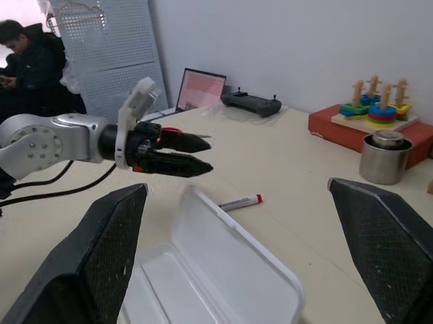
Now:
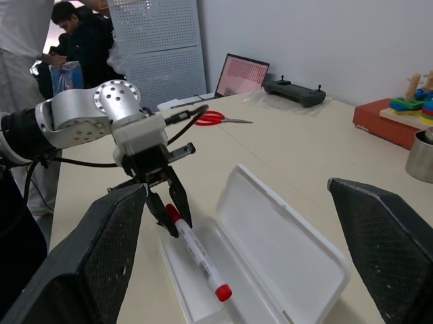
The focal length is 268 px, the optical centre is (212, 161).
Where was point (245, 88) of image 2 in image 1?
[205, 102]
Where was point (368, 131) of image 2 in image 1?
[322, 137]
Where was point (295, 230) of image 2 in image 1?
[247, 252]
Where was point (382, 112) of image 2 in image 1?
[333, 118]
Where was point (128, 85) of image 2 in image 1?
moved
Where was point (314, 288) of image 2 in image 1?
[270, 314]
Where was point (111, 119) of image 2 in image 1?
moved
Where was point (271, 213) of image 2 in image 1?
[224, 235]
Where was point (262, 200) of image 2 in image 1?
[214, 221]
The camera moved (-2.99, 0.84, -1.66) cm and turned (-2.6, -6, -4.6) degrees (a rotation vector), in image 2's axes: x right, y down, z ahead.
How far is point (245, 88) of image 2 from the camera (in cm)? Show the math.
Same point in image 1: (205, 102)
Lens distortion: small
Corrected for the turn = (205, 102) rotated by (2.6, 6, 4.6) degrees = (238, 90)
Disparity in x = 238 - 245 = -7 px, too small to triangulate
Depth ≈ 111.2 cm
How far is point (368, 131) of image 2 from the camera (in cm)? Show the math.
Same point in image 1: (322, 137)
Lens distortion: small
Corrected for the turn = (322, 137) rotated by (2.6, 6, 4.6) degrees = (359, 134)
Disparity in x = 359 - 368 = -9 px, too small to triangulate
Depth ≈ 61.6 cm
